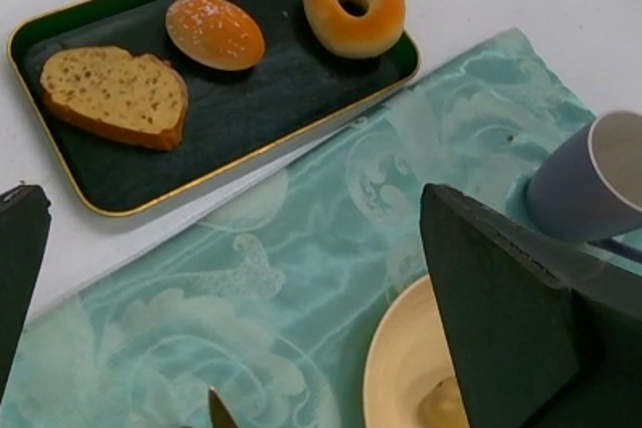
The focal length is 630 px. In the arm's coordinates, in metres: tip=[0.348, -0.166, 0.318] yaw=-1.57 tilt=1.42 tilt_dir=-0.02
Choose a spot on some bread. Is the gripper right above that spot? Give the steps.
Bread: pixel (443, 412)
Going straight down, the gripper lands at: (167, 385)
Gap right in the image ≈ 0.182 m
Gap up in the image ≈ -0.016 m
Image right, in the arm's axes = (cos(yaw), sin(yaw)) = (cos(-1.57), sin(-1.57)) = (0.001, -1.000)
Image up, in the arm's axes = (-sin(yaw), cos(yaw)) = (1.000, 0.001)
Move = gap right · image right + gap up · image up = 0.182 · (0.001, -1.000) + (-0.016) · (1.000, 0.001) = (-0.016, -0.182) m
Goal = tip + move = (0.348, -0.166) + (-0.016, -0.182) = (0.332, -0.348) m
Length of the move = √((-0.016)² + (-0.182)²) = 0.183 m
Lined up (within 0.02 m)? 0.183 ≥ 0.02, so no
